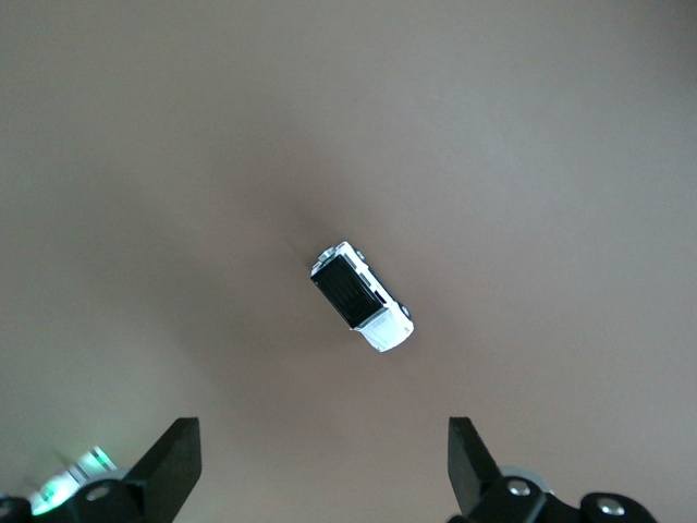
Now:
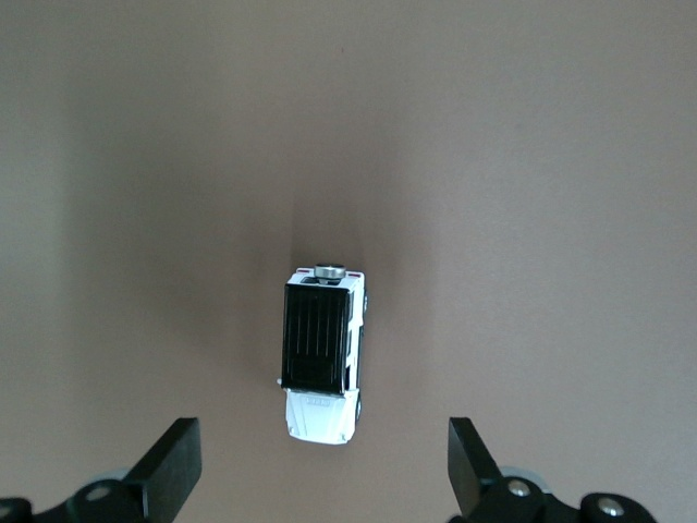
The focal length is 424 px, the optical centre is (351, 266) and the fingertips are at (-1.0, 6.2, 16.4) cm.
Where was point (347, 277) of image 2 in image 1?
[337, 249]
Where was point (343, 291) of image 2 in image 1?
[339, 256]
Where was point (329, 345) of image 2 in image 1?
[355, 288]
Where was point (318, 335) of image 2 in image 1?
[346, 288]
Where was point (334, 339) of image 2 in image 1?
[354, 282]
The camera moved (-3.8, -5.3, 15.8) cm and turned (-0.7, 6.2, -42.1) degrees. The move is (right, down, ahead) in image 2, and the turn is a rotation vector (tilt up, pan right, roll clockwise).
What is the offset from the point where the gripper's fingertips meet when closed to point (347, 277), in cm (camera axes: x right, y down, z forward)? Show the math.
In image 1: (337, 249)
Lens distortion: small
Corrected for the turn = (337, 249) rotated by (0.7, -6.2, 42.1) degrees = (312, 223)
Disparity in y = 223 − 277 = -54 px
Pixels from centre = 223 − 266 = -43 px
Depth = (focal length × move down − pixels from centre × move ahead) / disparity = (424 × (-5.3) − (-43) × 15.8) / (-54) = (-2247.2 − (-679.4)) / (-54) = -1567.8 / (-54) = 29.0 cm
Right of the camera = (x − centre x) × depth / focal length = (347 − 351) × 29.0 / 424 = -0.3 cm
Down from the camera = (y − centre y) × depth / focal length = (277 − 266) × 29.0 / 424 = 0.8 cm
Offset = (right, down, depth) − fingertips = (-0.3, 0.8, 29.0) − (-1.0, 6.2, 16.4) = (0.7, -5.4, 12.6) cm
Between the fingers? no
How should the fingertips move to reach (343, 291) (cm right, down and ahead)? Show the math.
In image 1: (339, 256)
Lens distortion: small
Corrected for the turn = (339, 256) rotated by (0.7, -6.2, 42.1) degrees = (309, 229)
Disparity in y = 229 − 291 = -62 px
Pixels from centre = 229 − 266 = -37 px
Depth = (focal length × move down − pixels from centre × move ahead) / disparity = (424 × (-5.3) − (-37) × 15.8) / (-62) = (-2247.2 − (-584.6)) / (-62) = -1662.6 / (-62) = 26.8 cm
Right of the camera = (x − centre x) × depth / focal length = (343 − 351) × 26.8 / 424 = -0.5 cm
Down from the camera = (y − centre y) × depth / focal length = (291 − 266) × 26.8 / 424 = 1.6 cm
Offset = (right, down, depth) − fingertips = (-0.5, 1.6, 26.8) − (-1.0, 6.2, 16.4) = (0.5, -4.6, 10.4) cm
Between the fingers? no
